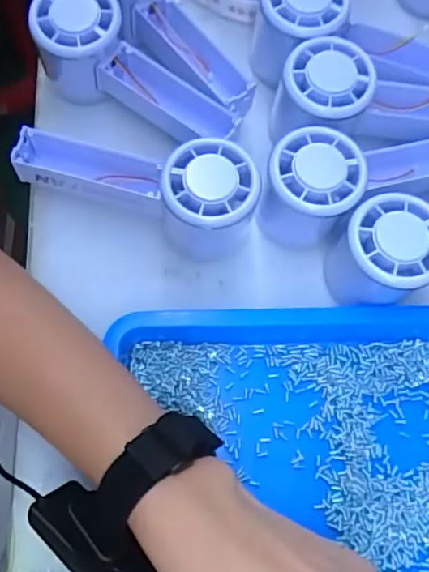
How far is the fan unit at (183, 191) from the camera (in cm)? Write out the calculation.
Edge pixels: (12, 166), (260, 183)
True size ~ 15.7 cm
Size in the image = sqrt((260 - 12)**2 + (183 - 166)**2) = 249 px
Focal length ~ 570 px
Depth = focal length * true size / size in the image = 570 * 15.7 / 249 = 35.9 cm
